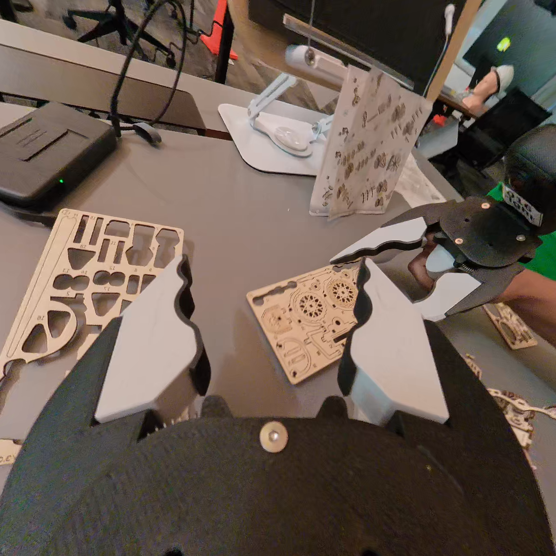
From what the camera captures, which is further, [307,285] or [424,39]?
[424,39]

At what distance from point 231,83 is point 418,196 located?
2342 mm

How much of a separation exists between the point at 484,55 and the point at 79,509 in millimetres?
7173

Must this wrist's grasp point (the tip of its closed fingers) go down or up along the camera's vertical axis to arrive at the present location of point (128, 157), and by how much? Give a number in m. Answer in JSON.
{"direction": "up", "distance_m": 0.119}

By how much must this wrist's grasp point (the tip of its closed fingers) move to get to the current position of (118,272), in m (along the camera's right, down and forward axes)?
(-0.122, 0.010, 0.026)

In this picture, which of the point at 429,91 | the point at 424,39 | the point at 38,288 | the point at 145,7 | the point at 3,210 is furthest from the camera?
the point at 145,7

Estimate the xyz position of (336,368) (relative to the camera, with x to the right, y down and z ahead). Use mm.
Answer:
(57, 87, 225)

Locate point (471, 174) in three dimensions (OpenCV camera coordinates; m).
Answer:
(2.975, -1.591, 3.596)

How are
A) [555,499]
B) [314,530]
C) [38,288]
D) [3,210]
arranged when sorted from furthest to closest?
1. [555,499]
2. [3,210]
3. [38,288]
4. [314,530]

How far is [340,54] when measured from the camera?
24.6cm

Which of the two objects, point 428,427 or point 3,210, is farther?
point 3,210

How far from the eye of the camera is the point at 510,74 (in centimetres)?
230.1

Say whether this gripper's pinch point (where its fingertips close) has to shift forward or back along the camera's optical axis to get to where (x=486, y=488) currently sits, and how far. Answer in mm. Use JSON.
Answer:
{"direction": "back", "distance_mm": 106}

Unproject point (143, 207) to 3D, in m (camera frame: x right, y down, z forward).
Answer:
(-0.134, -0.071, 0.233)

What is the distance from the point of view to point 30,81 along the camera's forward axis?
0.26 metres

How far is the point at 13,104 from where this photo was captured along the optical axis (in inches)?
9.06

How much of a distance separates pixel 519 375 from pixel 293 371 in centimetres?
36.6

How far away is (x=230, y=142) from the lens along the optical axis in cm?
35.1

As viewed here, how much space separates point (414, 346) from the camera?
7.6 centimetres

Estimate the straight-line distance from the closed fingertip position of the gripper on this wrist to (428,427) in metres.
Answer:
0.12

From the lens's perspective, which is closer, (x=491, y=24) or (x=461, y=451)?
(x=461, y=451)

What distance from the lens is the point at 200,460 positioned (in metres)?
0.05

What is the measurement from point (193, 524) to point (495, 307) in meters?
0.54

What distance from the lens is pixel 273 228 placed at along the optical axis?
0.29 m

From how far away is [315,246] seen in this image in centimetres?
30.5

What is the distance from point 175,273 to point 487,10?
26.691 feet

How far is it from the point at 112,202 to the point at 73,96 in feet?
0.56
